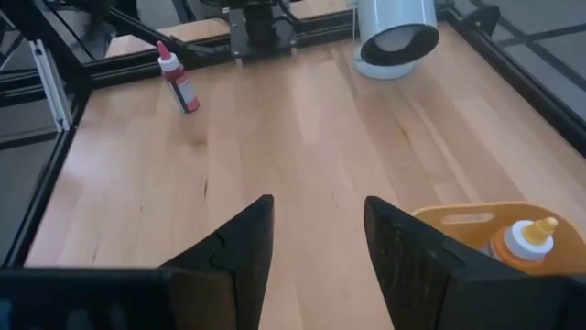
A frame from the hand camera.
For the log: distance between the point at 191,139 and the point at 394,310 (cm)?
43.0cm
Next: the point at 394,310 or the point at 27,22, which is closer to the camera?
the point at 394,310
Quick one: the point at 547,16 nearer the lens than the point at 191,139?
no
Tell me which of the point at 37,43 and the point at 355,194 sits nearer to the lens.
the point at 355,194
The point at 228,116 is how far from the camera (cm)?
48.6cm
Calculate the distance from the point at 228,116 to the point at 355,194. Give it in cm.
24.5cm
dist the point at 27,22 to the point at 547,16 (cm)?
284.0cm
